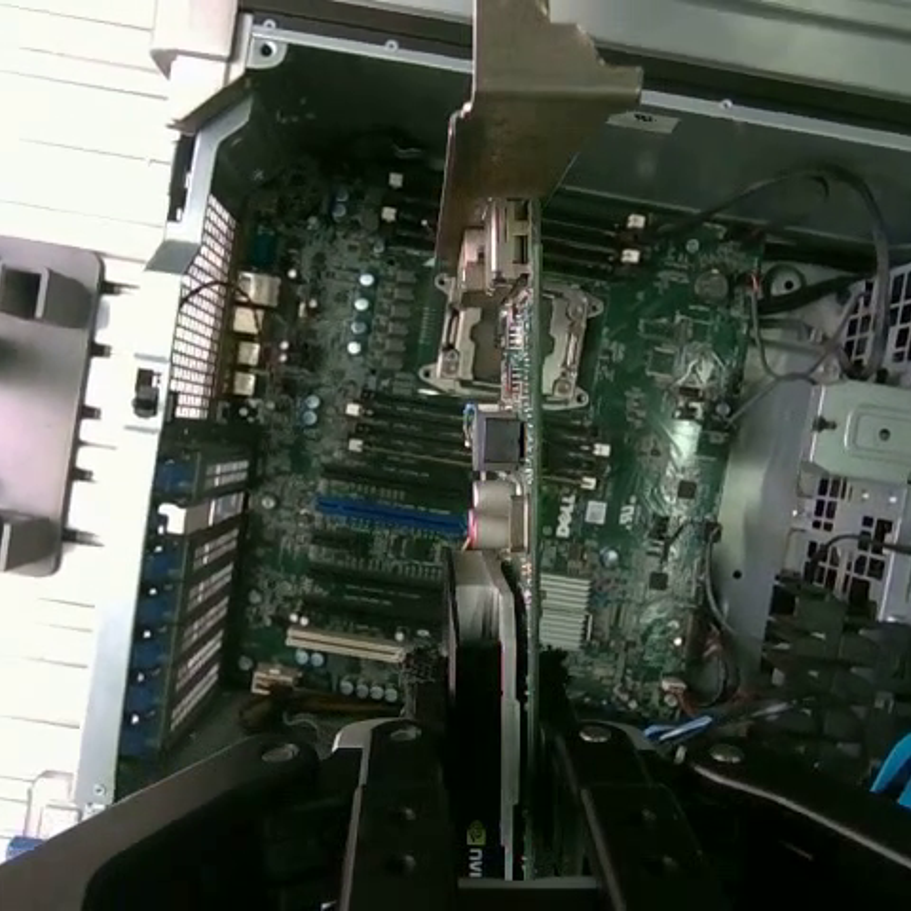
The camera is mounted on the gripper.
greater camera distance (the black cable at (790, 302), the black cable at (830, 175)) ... black cable at (790, 302)
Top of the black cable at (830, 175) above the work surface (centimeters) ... 12
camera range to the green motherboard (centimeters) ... 45
